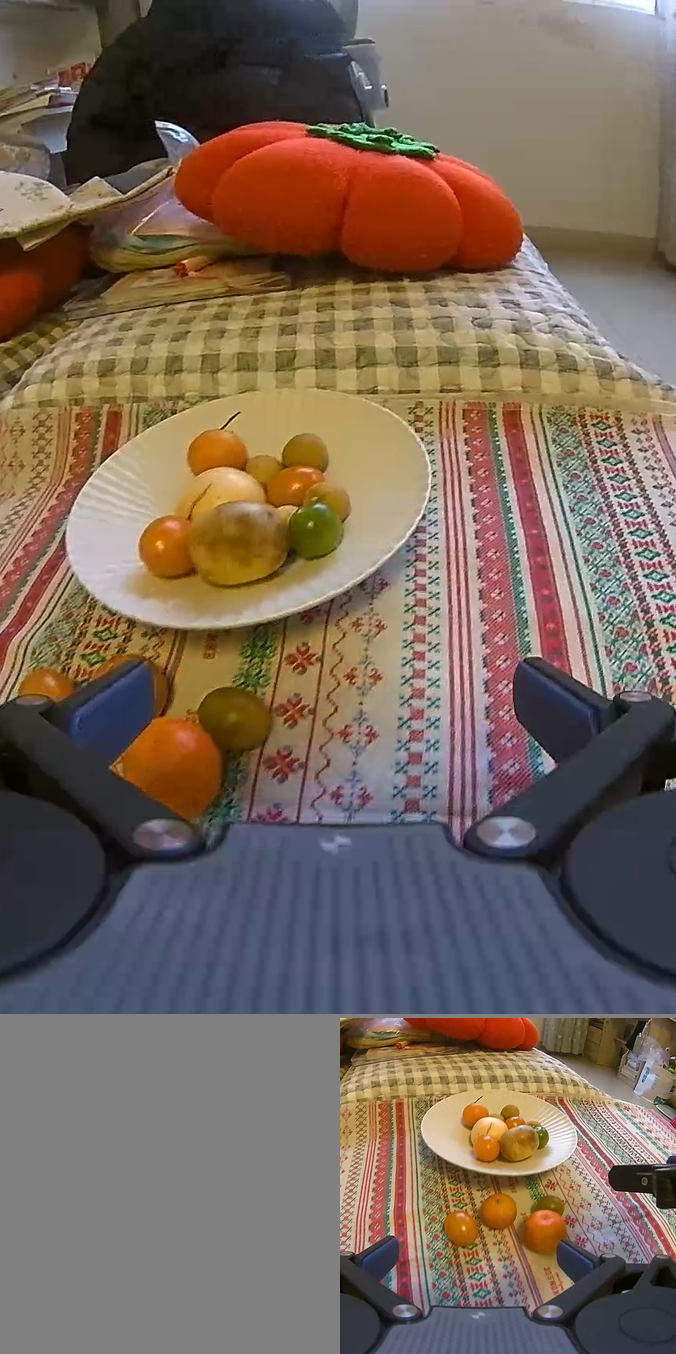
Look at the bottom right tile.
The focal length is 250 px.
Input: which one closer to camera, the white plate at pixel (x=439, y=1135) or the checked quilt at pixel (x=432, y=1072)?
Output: The white plate.
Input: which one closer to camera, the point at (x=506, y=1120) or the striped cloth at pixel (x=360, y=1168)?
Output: The striped cloth at pixel (x=360, y=1168).
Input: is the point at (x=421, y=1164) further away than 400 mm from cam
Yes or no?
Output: No.
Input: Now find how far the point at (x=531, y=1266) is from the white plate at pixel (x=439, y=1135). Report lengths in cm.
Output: 20 cm.
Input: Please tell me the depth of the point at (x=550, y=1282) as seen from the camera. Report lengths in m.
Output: 0.22 m.
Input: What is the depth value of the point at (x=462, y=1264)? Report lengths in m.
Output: 0.22 m.
